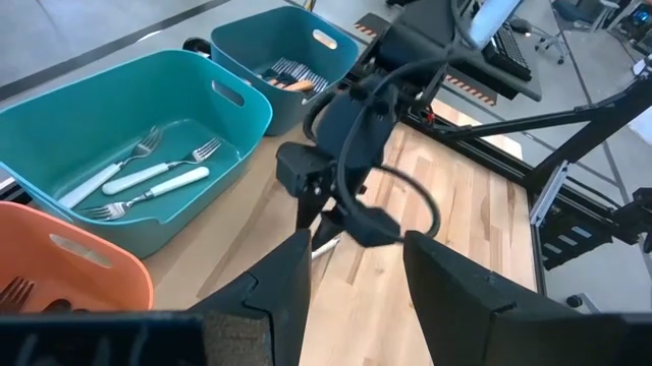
Find: distance between gripper tips and the teal bin located at (71, 131). No need to be exact. 43 centimeters
how far forward along the gripper's axis is the handle located at (116, 186) relative to the finger tips
No need to be exact. 31 centimeters
How far to the left or right of where the gripper is pointing is the handle located at (116, 186)? No need to be exact. Left: 29 centimeters
